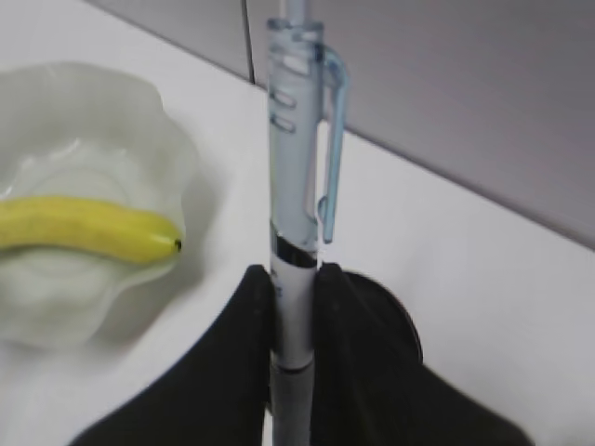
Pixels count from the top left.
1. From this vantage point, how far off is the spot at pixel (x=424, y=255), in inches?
13.2 in.
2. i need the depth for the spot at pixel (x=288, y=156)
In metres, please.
0.091 m.
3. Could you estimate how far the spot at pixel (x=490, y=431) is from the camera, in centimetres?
5.6 cm.
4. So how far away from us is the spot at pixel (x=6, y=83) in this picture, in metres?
0.356 m.
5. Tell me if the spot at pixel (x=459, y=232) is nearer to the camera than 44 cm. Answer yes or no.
Yes.
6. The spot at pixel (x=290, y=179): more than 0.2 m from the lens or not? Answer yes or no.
No.
